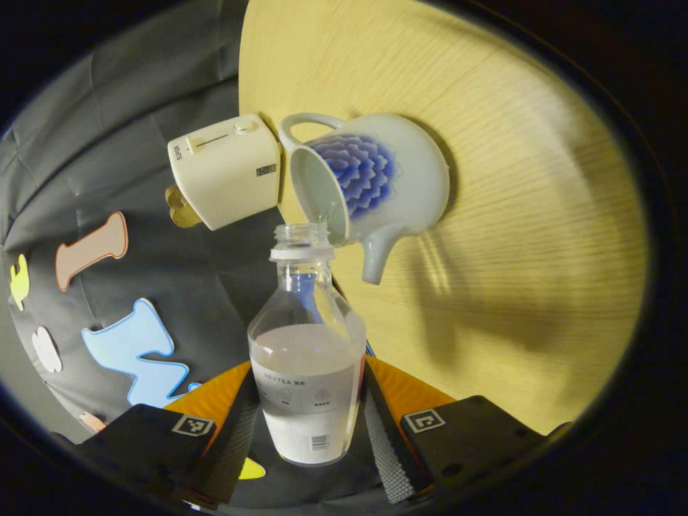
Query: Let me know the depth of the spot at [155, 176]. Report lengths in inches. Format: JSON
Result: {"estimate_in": 17.0}
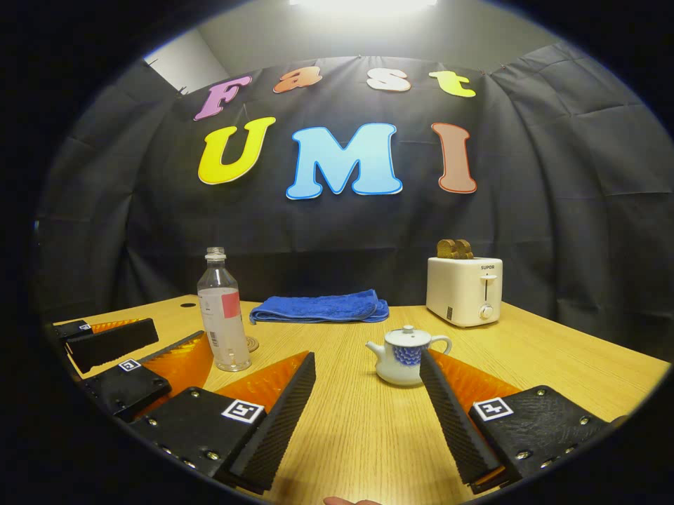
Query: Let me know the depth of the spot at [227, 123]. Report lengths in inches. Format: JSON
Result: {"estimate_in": 27.7}
